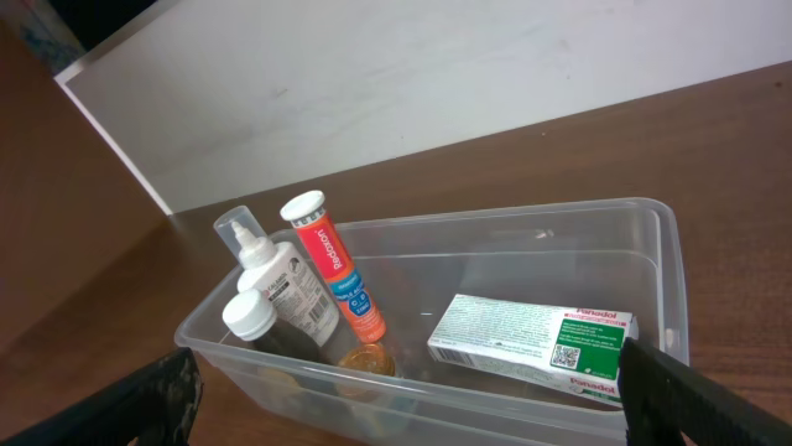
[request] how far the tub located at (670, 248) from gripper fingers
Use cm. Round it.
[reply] ~15 cm
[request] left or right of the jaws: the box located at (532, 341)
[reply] right
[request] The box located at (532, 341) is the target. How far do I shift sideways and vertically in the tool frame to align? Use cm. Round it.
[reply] 9 cm to the right; 10 cm down
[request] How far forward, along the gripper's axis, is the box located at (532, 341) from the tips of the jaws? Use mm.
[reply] ~123 mm
